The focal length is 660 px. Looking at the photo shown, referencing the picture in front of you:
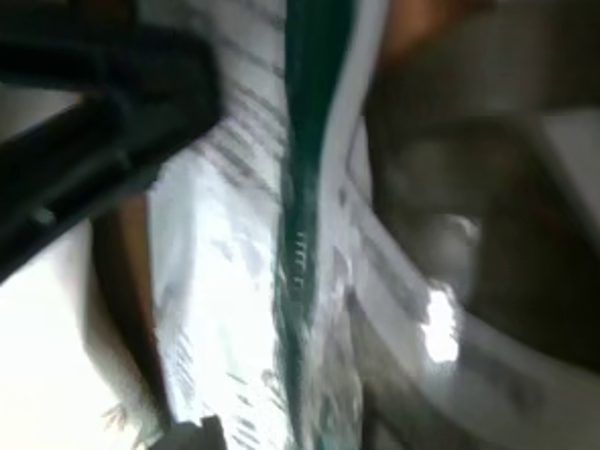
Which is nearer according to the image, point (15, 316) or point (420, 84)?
point (420, 84)

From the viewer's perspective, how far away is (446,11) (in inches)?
2.92

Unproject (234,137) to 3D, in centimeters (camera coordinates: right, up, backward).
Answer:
(-1.0, 1.4, -10.8)

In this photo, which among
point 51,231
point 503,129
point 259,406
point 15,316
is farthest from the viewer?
point 15,316

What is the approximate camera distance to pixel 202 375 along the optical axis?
136 mm

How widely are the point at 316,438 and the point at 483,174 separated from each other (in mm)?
61

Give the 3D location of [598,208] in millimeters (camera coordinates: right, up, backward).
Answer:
(33, 2, -70)

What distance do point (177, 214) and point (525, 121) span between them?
71 mm

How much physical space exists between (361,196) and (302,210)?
0.01 m

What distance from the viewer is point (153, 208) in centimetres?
13.1

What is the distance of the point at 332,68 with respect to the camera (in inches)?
3.52

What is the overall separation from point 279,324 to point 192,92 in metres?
0.04

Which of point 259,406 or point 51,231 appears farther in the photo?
point 259,406

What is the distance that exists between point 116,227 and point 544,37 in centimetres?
11.0

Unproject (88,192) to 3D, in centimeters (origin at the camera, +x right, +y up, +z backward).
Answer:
(-3.2, 0.5, -10.3)

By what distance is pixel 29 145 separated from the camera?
10.4cm

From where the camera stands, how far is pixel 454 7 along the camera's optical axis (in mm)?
73

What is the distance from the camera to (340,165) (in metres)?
0.09

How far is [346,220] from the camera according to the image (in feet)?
0.31

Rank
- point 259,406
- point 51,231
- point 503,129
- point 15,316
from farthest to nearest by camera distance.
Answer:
point 15,316 → point 259,406 → point 51,231 → point 503,129

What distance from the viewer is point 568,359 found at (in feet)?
0.26

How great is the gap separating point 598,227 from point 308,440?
68mm
